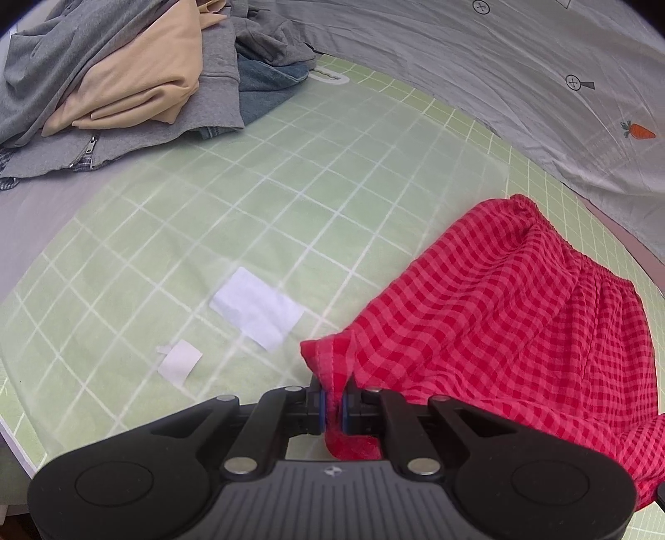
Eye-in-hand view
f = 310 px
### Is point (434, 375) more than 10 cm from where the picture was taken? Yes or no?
Yes.

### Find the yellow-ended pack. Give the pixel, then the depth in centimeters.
Not in view.

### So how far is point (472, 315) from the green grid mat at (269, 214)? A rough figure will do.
18 cm.

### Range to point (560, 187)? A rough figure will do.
40 cm.

